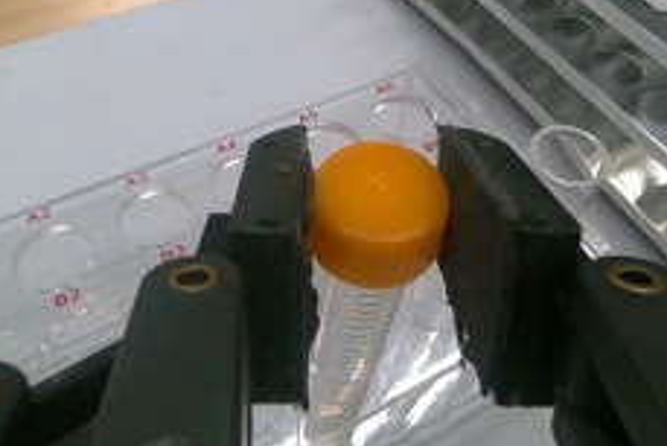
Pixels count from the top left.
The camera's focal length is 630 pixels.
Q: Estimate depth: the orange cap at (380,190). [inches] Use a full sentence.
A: The orange cap at (380,190) has a depth from the camera of 3.3 inches.
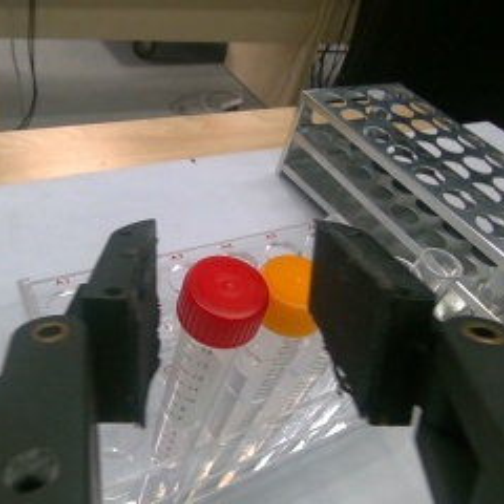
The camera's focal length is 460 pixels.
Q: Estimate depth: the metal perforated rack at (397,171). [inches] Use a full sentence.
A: The metal perforated rack at (397,171) has a depth from the camera of 10.7 inches.
